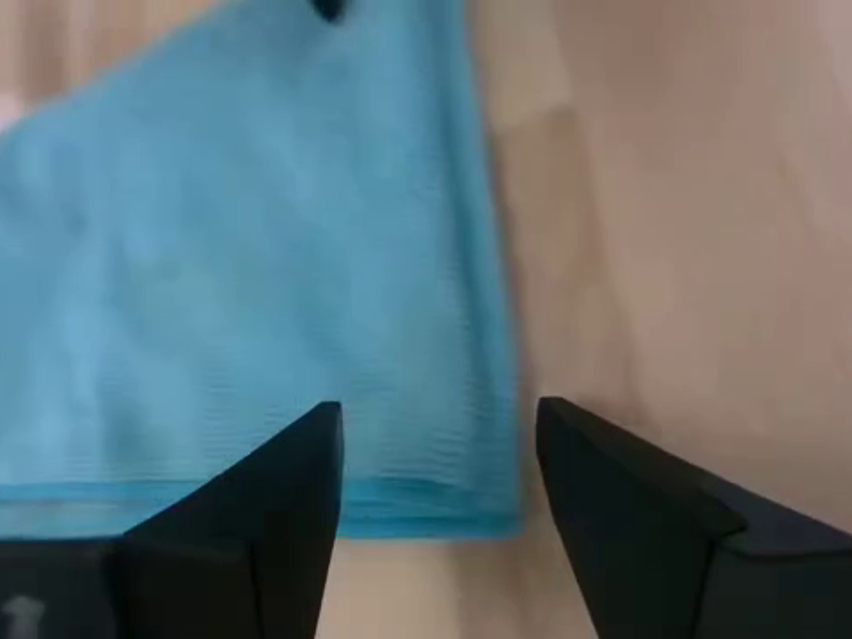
forward end effector travel left to the blue towel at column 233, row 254: 64 mm
the blue towel side-to-side offset from the jaws: left by 53 mm
wrist-cam vertical offset from the tool axis to the blue towel: up by 18 mm
